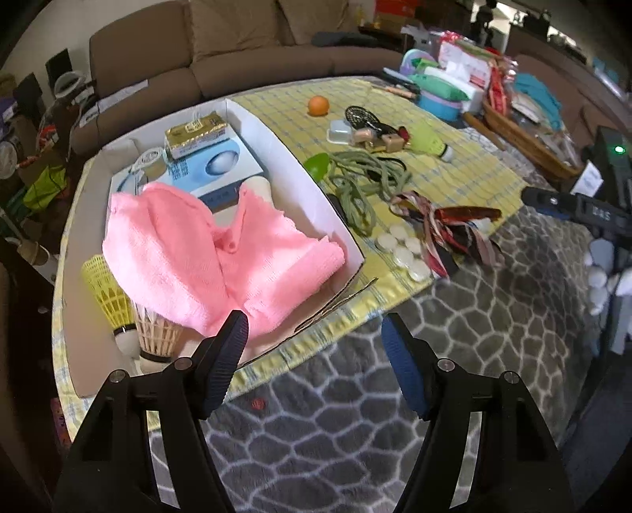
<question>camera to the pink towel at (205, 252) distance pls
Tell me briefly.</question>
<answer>It's 15.1 centimeters away.</answer>
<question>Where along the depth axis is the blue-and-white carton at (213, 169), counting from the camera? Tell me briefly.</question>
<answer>That's 23.4 centimeters.</answer>
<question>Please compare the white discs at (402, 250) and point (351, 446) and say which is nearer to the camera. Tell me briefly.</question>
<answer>It's point (351, 446).</answer>
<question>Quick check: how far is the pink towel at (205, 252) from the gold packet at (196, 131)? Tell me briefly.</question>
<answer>About 17.7 centimeters.</answer>
